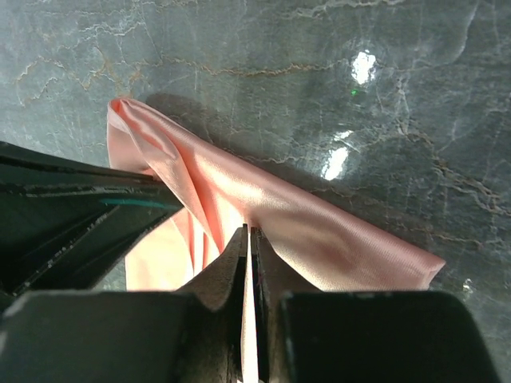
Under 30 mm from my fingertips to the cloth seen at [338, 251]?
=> No.
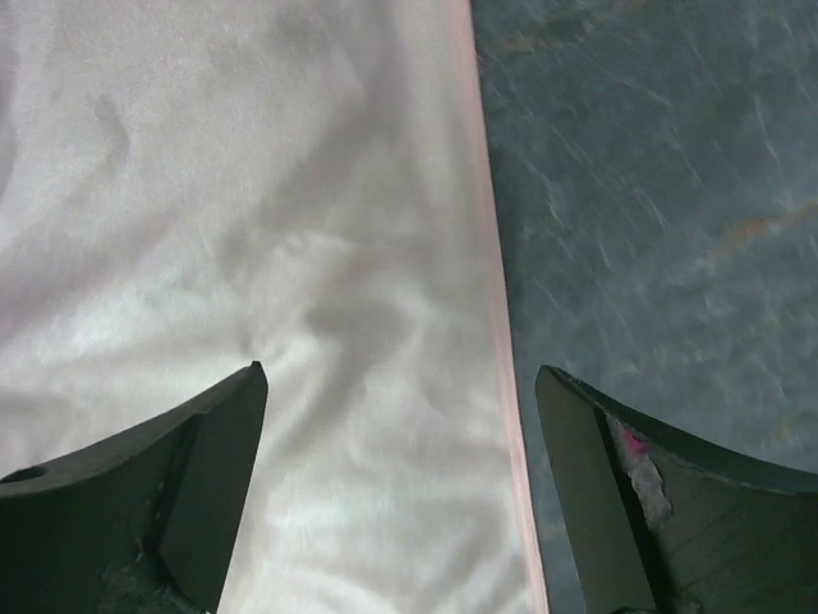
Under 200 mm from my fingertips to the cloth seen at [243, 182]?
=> Yes.
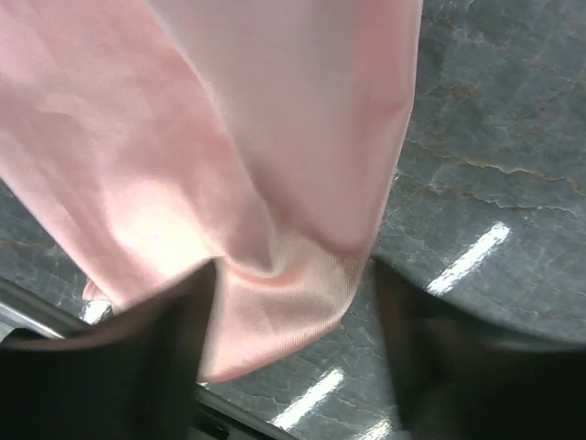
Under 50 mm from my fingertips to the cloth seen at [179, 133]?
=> No.
